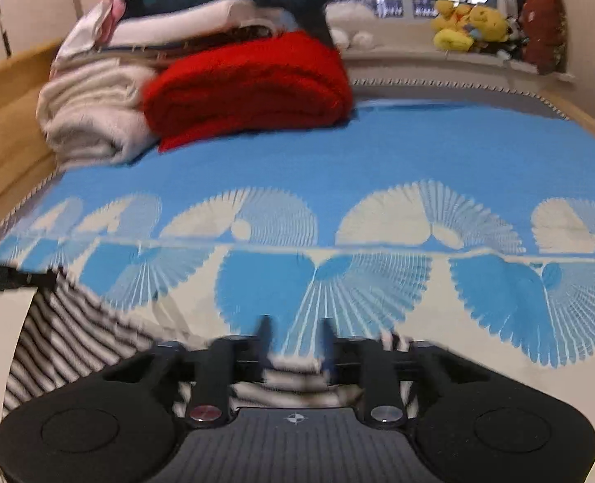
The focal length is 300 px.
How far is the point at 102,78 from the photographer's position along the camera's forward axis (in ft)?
2.511

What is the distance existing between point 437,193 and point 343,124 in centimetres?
39.6

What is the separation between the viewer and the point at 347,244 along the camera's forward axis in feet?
1.336

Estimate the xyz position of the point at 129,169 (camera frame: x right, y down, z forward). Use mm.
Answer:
(-511, -223, 822)

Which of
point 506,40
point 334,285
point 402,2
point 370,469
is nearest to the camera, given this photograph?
point 370,469

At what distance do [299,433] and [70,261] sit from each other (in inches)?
25.23

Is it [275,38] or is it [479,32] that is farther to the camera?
[479,32]

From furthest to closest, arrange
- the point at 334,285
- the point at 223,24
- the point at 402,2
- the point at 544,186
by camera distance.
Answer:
1. the point at 402,2
2. the point at 223,24
3. the point at 544,186
4. the point at 334,285

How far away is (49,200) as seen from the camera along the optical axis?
31.47 inches

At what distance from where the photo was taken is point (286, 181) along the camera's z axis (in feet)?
1.883

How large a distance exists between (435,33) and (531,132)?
674 mm

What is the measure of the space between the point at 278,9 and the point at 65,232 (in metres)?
0.857

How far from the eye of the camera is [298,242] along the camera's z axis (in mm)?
431

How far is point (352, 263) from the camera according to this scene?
1.245 feet

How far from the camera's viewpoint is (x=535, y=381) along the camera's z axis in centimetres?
20.4

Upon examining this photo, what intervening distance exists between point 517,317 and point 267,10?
979 millimetres

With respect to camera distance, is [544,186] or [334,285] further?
[544,186]

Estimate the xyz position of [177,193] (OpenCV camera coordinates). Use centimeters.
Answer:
(-25.8, -10.4, 62.5)

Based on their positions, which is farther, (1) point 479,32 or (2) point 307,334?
(1) point 479,32

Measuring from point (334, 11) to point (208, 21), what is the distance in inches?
22.62

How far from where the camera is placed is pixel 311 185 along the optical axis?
54.6cm

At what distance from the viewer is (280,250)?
0.425 meters

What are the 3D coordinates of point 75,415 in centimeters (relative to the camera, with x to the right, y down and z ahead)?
(-4.7, 3.7, 4.5)
